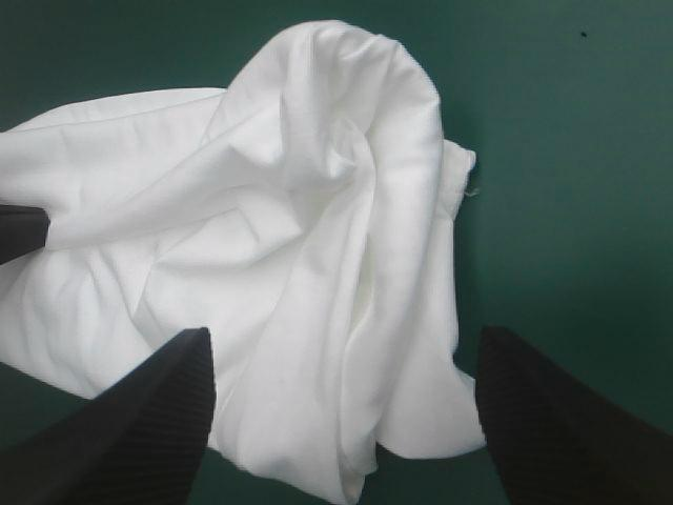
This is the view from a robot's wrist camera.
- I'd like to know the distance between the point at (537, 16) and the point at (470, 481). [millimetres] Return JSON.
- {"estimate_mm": 180}
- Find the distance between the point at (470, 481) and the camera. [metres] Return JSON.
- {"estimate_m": 0.200}
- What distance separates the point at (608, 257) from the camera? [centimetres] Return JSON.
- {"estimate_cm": 18.2}
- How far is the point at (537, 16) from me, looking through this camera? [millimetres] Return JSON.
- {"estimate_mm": 201}
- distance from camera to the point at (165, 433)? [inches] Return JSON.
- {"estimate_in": 3.7}
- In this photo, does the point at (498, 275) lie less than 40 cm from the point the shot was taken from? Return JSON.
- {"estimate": true}
